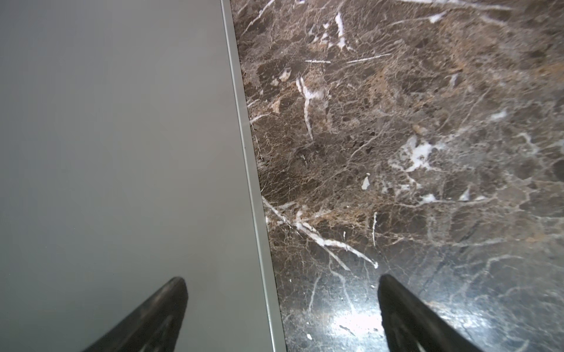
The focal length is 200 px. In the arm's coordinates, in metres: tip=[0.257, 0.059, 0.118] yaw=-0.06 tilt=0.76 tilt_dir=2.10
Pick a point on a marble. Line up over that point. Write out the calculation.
Marble: pixel (406, 98)
Going straight down, the gripper lands at: (332, 245)
Error right in the picture ≈ 0.071 m
Error up in the picture ≈ 0.124 m
Picture right, in the arm's axes = (cos(yaw), sin(yaw)) = (cos(-0.06), sin(-0.06)) = (0.998, -0.060)
Picture up, in the arm's axes = (-sin(yaw), cos(yaw)) = (0.060, 0.998)
Move = error right · picture right + error up · picture up = 0.071 · (0.998, -0.060) + 0.124 · (0.060, 0.998) = (0.078, 0.119) m
New position = tip + move = (0.257, 0.059) + (0.078, 0.119) = (0.335, 0.178) m
Length of the move = √(0.078² + 0.119²) = 0.142 m
Lined up to begin with (within 0.02 m)? 0.142 ≥ 0.02, so no
